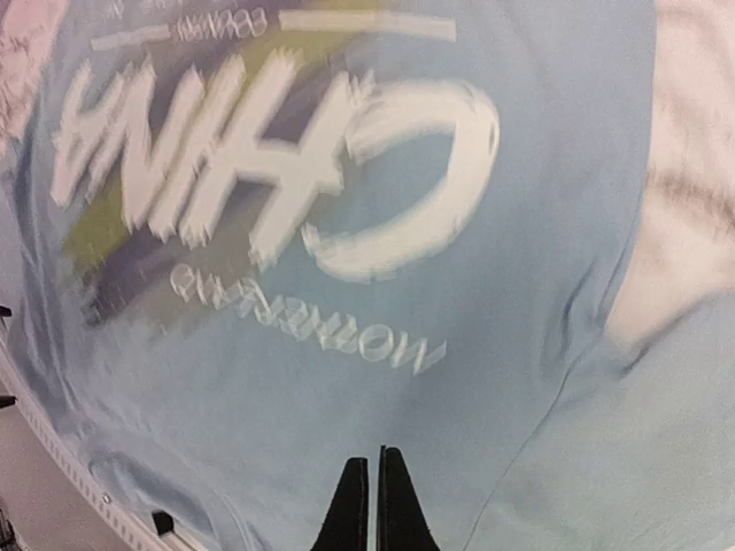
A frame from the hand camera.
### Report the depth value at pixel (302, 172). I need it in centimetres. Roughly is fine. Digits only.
19

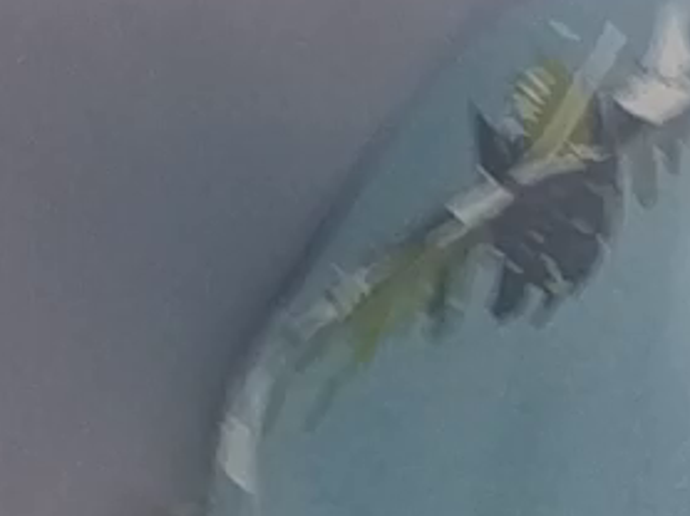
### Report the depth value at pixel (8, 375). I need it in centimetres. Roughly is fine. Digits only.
49

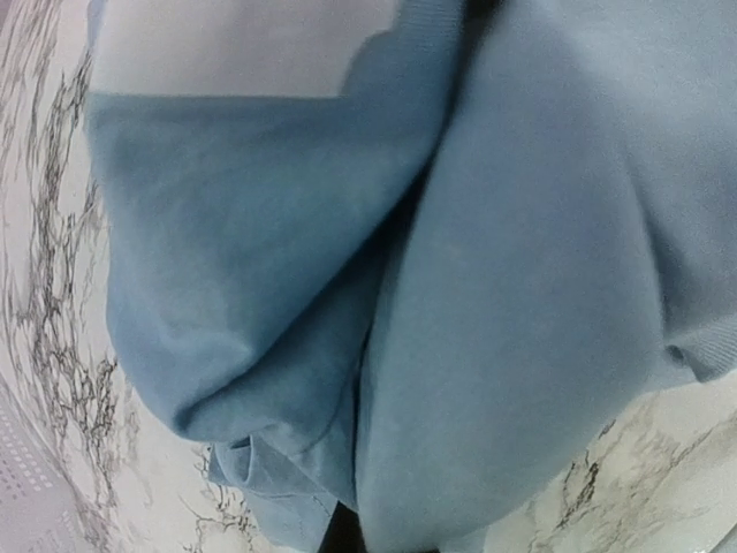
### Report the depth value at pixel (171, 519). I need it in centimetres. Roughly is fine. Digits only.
19

